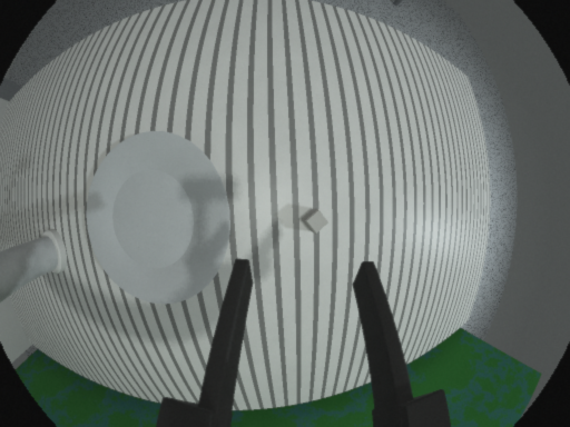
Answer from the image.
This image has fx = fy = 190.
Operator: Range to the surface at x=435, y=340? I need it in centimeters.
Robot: 39.1
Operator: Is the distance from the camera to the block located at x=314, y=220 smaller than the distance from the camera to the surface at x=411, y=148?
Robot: yes
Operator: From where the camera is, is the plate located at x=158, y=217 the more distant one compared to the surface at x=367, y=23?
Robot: no
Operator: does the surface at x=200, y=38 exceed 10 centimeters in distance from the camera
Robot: yes
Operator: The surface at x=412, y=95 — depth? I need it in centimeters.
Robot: 30.2
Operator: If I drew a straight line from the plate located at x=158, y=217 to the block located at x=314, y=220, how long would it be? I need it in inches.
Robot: 8.5
